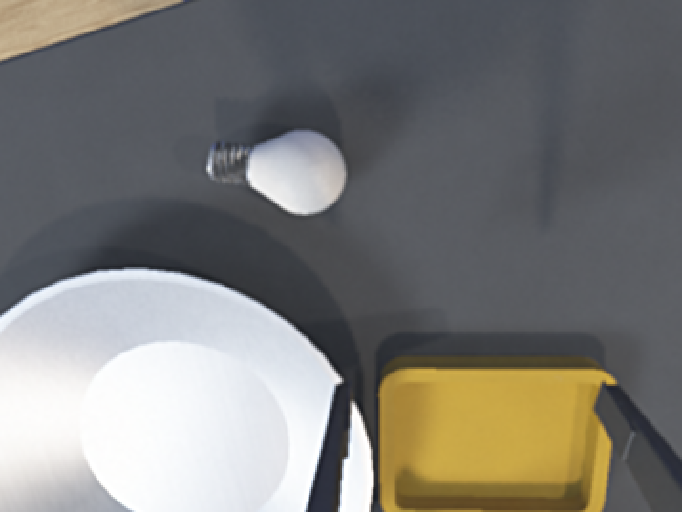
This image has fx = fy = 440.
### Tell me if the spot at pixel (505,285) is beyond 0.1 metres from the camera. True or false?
true

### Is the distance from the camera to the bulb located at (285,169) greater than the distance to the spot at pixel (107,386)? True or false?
false

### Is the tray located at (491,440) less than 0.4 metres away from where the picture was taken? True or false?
true

